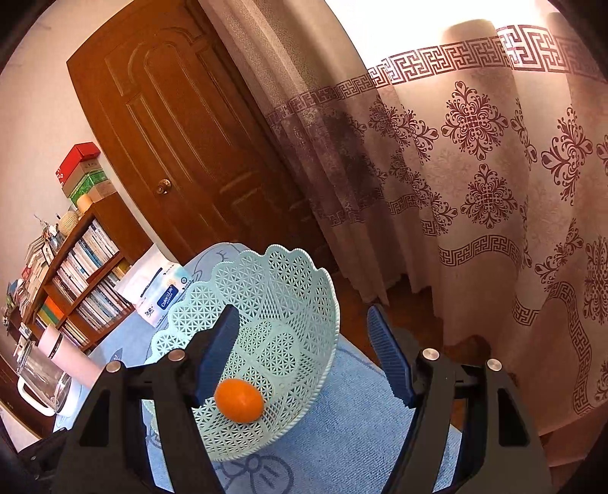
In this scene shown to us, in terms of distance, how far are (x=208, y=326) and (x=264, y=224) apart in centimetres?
95.4

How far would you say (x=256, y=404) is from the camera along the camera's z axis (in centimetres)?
14.8

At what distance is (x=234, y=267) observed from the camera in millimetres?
268

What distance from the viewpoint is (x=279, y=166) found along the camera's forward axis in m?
1.080

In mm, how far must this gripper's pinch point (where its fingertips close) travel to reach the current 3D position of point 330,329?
34

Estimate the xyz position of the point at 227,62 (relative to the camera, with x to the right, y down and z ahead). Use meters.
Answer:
(-0.346, -0.868, 0.789)

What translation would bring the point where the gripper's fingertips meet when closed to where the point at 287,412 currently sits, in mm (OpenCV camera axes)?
(-11, 82, 11)

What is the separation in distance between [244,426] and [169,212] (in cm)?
114.1

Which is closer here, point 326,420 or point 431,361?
point 431,361

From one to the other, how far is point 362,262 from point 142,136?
3.827ft

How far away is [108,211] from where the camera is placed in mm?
799

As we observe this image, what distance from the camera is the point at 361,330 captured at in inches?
37.10

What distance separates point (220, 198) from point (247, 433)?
1.083 meters

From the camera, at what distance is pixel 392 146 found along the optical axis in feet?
1.998

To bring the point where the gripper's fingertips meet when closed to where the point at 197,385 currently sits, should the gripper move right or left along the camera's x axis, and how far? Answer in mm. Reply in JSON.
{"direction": "left", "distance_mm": 36}

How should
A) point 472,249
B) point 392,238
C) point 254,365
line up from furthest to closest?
1. point 392,238
2. point 472,249
3. point 254,365

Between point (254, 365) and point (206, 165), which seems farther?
point (206, 165)

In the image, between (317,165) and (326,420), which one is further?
(317,165)

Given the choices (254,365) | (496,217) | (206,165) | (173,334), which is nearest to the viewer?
(254,365)

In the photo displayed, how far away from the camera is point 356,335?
3.081 ft

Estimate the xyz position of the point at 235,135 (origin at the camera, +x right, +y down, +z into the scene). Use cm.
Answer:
(-30.8, -53.2, 97.0)

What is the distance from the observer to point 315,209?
0.955 meters

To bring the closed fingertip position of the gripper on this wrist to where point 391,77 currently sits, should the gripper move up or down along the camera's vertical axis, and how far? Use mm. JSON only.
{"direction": "up", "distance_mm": 318}

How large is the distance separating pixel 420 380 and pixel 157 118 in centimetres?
124.6

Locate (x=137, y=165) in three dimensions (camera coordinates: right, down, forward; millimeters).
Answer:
(-810, -416, 895)

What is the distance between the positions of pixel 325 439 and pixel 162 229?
4.027ft
